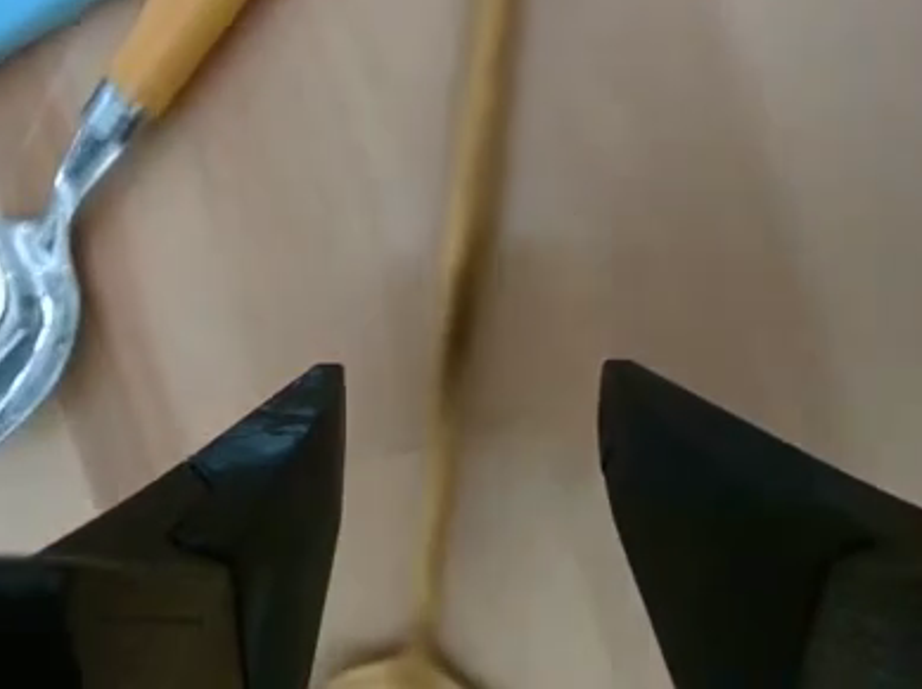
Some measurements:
Vertical end effector aim correction toward the orange-handled spoon seen at (77, 192) (wrist cam) - Up
sideways move to the orange-handled spoon seen at (77, 192) - 69mm left
range to the orange-handled spoon seen at (77, 192) - 145mm
